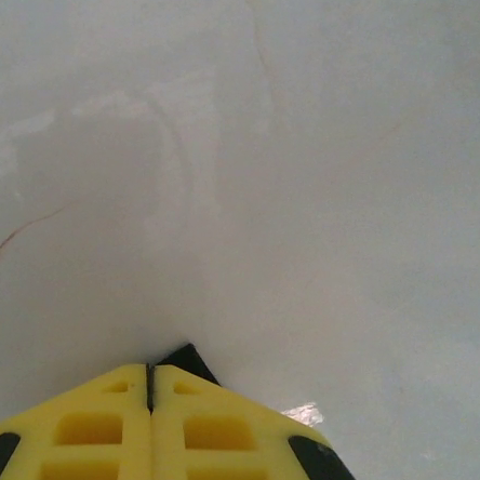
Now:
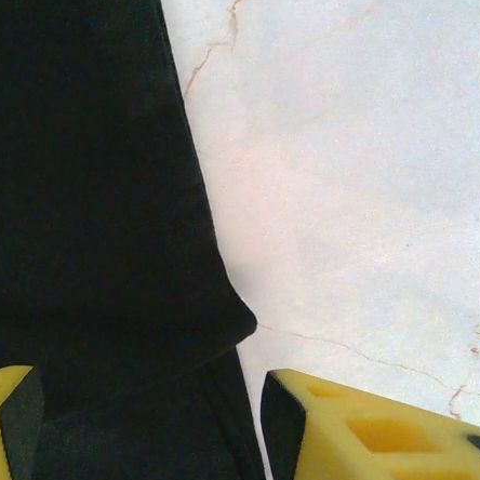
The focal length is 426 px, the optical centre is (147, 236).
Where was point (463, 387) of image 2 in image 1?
out of view
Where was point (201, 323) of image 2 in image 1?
out of view
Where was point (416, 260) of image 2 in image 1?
out of view
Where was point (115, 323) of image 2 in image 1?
out of view
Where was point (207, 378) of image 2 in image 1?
out of view
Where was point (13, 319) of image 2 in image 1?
out of view
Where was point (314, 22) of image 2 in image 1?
out of view
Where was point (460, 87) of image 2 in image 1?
out of view
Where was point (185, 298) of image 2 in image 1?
out of view
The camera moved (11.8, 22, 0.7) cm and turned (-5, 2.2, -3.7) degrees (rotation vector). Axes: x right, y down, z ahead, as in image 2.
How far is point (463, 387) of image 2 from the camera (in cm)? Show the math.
In image 1: out of view, so can't triangulate
Depth by eye: about 21.0 cm
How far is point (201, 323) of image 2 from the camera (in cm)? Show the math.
In image 1: out of view, so can't triangulate
Depth by eye: about 17.3 cm
